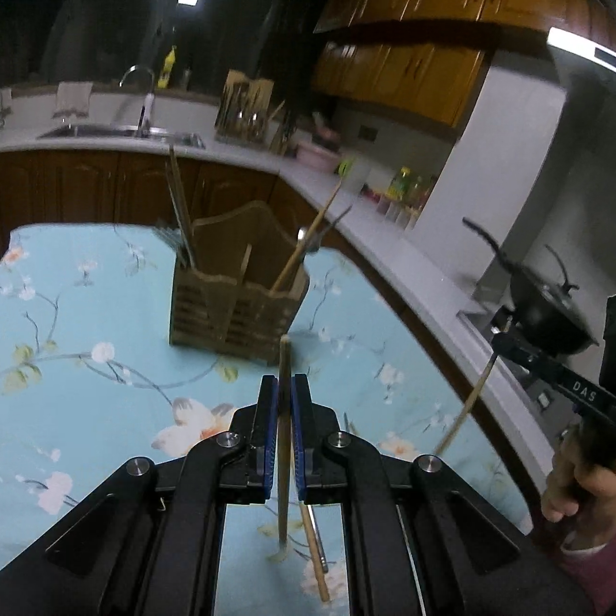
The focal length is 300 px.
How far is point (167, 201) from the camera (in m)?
1.174
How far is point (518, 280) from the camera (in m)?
0.561
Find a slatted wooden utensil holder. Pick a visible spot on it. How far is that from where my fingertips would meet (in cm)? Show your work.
Where the fingertips would meet: pixel (280, 385), depth ≈ 13.1 cm
Slatted wooden utensil holder: pixel (224, 308), depth ≈ 33.1 cm
Ahead = object depth − fingertip depth = 33.1 − 13.1 = 20.0 cm
Right of the fingertips ≈ -6.4 cm
Down from the fingertips ≈ -3.5 cm
Straight-line distance = √(ahead² + right² + down²) = √(20.0² + (-6.4)² + (-3.5)²) = 21.3 cm
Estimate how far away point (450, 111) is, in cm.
71.4
